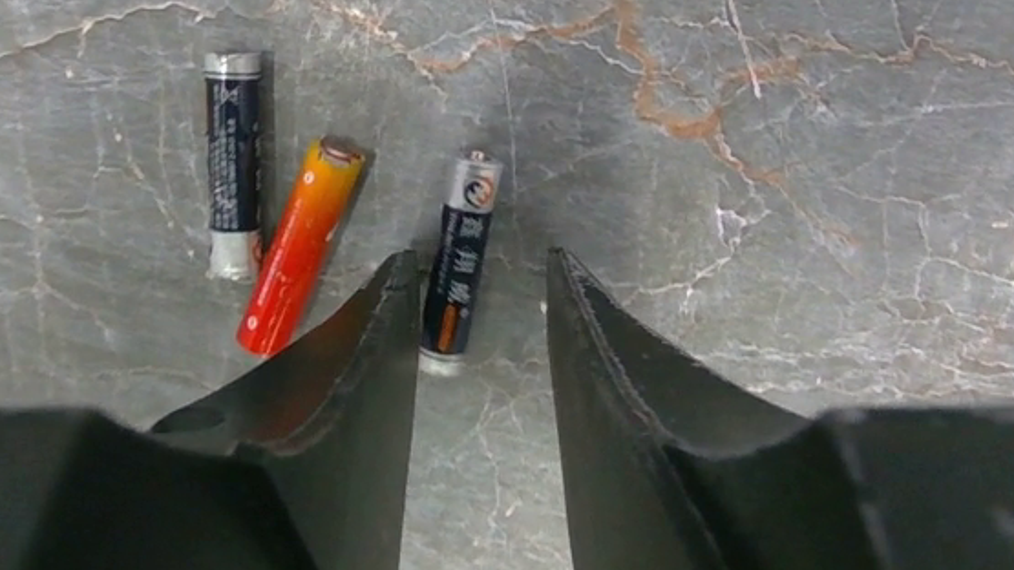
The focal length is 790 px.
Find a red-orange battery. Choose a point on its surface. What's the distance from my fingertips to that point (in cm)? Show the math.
Where the fingertips would meet: pixel (482, 268), depth ≈ 14.9 cm
Red-orange battery: pixel (335, 158), depth ≈ 14.4 cm
Forward = object depth - fingertip depth = 14.4 - 14.9 = -0.5 cm
Right of the fingertips ≈ -2.7 cm
Down from the fingertips ≈ -2.1 cm
Distance = √(forward² + right² + down²) = √((-0.5)² + (-2.7)² + (-2.1)²) = 3.5 cm
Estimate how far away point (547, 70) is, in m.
0.15
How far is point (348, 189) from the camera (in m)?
0.15
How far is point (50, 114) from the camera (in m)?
0.15
